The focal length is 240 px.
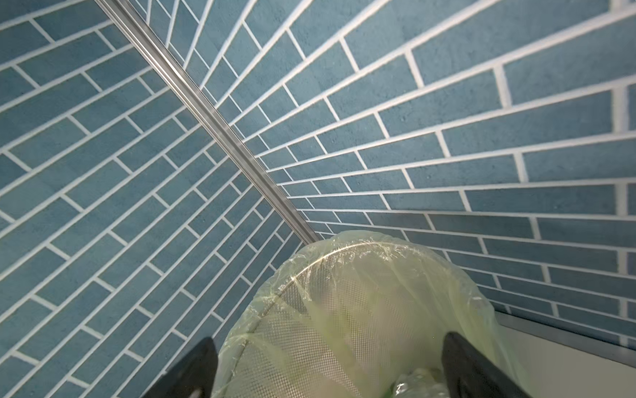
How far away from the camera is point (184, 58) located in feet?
1.553

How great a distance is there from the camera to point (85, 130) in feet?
1.418

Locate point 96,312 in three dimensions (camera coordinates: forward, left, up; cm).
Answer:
(42.9, 38.1, -18.3)

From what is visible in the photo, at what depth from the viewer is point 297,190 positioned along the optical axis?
0.568 metres

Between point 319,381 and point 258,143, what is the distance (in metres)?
0.413

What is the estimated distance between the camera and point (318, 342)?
1.003ft

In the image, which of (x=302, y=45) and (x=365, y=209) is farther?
(x=365, y=209)

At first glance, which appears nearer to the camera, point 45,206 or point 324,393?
point 324,393

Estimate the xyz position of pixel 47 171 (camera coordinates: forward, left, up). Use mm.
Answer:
(403, 425, 41)

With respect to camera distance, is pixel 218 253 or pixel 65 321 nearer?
pixel 65 321

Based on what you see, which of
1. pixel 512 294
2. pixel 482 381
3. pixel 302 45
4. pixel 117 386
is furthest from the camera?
pixel 117 386

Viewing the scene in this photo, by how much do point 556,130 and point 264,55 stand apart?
335 mm

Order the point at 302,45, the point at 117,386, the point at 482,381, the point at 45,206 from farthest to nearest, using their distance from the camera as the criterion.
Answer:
1. the point at 117,386
2. the point at 45,206
3. the point at 302,45
4. the point at 482,381

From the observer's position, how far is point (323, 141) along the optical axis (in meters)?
0.396

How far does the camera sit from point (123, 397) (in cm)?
44.5

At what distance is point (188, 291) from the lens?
1.686 feet

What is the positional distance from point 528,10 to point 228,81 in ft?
1.349

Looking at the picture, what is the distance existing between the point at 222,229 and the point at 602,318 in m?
0.642

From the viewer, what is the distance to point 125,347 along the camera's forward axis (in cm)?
45.1

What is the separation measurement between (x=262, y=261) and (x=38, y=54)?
51.2 cm

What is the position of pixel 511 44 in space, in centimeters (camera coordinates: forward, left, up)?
(18.2, -14.5, 10.9)

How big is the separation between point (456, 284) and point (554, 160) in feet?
0.469

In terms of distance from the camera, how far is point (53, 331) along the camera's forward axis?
39.8cm
